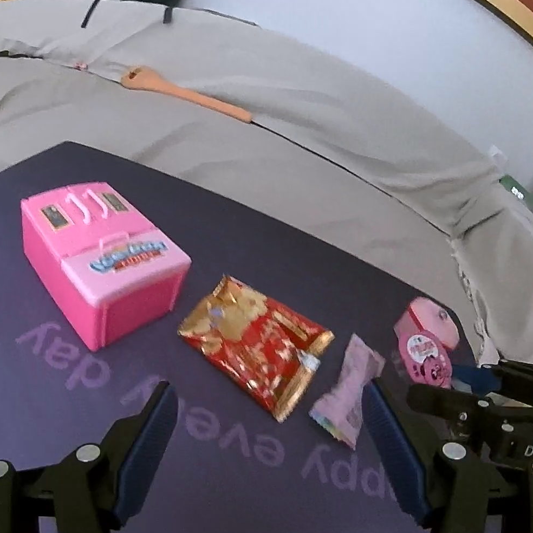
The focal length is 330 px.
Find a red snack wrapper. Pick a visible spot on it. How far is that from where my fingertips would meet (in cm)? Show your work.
Where the fingertips would meet: pixel (267, 392), depth ≈ 13.1 cm
Red snack wrapper: pixel (255, 343), depth ≈ 20.7 cm
Ahead = object depth − fingertip depth = 20.7 − 13.1 = 7.6 cm
Right of the fingertips ≈ -0.8 cm
Down from the fingertips ≈ -1.1 cm
Total distance = √(ahead² + right² + down²) = √(7.6² + (-0.8)² + (-1.1)²) = 7.7 cm
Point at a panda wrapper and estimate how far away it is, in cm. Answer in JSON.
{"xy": [426, 358], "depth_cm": 20.2}
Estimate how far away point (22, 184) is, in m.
0.247
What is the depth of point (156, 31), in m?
0.708
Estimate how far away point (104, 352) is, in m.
0.176
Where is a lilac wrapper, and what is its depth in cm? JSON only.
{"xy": [350, 393], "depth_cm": 20.5}
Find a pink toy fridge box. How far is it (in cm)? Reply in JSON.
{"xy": [103, 262], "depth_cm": 16.3}
